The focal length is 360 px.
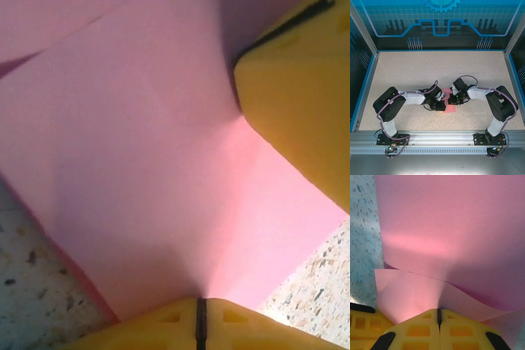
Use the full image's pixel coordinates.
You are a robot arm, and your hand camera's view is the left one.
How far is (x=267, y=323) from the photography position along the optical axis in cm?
7.2

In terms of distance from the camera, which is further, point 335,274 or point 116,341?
point 335,274

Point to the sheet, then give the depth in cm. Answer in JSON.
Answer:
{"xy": [131, 165], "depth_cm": 7.0}

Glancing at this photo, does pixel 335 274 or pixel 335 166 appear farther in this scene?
pixel 335 274

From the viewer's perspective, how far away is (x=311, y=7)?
6.3 centimetres

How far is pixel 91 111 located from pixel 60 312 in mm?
39

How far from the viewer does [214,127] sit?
0.078 metres

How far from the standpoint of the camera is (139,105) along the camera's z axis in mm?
67

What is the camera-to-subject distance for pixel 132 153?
0.226ft

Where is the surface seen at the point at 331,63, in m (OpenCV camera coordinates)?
(0.021, -0.015, 0.048)

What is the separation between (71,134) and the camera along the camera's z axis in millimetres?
61

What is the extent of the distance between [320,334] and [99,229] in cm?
11.7

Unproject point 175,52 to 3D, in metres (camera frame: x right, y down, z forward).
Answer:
(0.000, -0.023, 0.068)

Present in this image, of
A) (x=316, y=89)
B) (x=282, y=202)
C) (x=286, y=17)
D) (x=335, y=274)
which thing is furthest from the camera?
(x=335, y=274)

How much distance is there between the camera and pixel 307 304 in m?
0.128

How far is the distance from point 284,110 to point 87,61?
0.114 feet

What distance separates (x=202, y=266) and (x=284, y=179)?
0.032 metres

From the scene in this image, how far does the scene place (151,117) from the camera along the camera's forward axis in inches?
2.71
